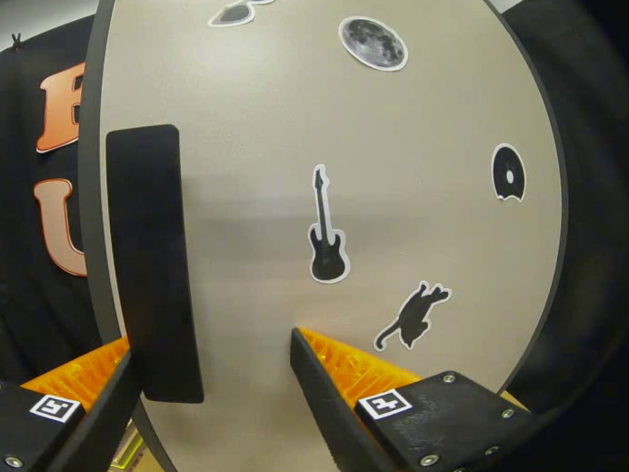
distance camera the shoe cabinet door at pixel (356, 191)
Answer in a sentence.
I'd say 0.167 m.
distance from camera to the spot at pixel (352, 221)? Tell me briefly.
About 0.168 m from the camera.
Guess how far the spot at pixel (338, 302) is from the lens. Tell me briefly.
Around 0.172 m.
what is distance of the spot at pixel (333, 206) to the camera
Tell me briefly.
Estimated at 0.165 m.
